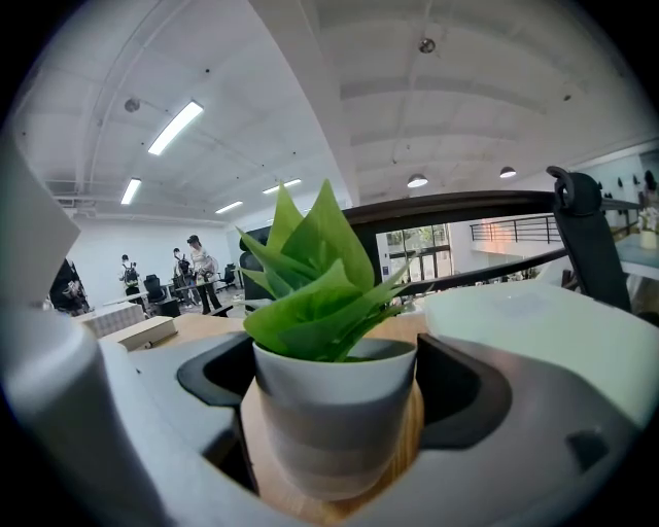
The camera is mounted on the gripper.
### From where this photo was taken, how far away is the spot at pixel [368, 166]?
15ft.

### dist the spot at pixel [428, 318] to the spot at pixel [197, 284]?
10ft.

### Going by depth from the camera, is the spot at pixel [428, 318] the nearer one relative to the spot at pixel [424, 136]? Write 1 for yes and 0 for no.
1

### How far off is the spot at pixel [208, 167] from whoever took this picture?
10ft.

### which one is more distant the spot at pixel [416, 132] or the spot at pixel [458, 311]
The spot at pixel [416, 132].

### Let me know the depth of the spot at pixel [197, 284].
7ft.

